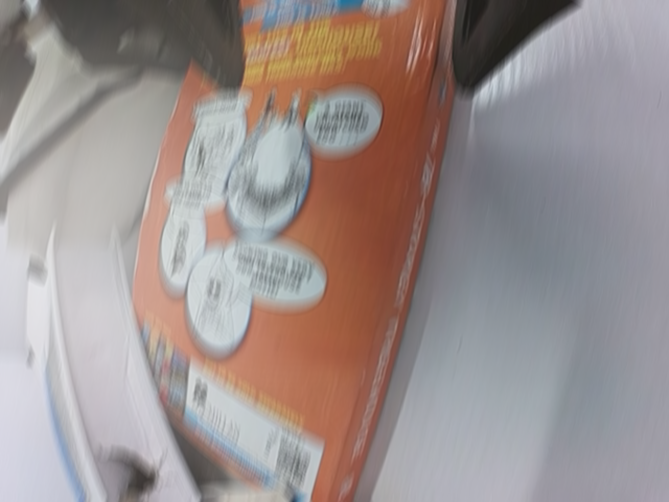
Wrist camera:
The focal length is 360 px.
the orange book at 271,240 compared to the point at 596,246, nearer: the point at 596,246
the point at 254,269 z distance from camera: 11 cm
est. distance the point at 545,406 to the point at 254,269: 10 cm
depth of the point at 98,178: 18 cm
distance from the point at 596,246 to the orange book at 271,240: 10 cm
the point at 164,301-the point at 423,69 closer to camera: the point at 423,69
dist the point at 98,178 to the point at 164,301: 11 cm
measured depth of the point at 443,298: 10 cm
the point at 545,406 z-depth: 8 cm
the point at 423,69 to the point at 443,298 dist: 7 cm
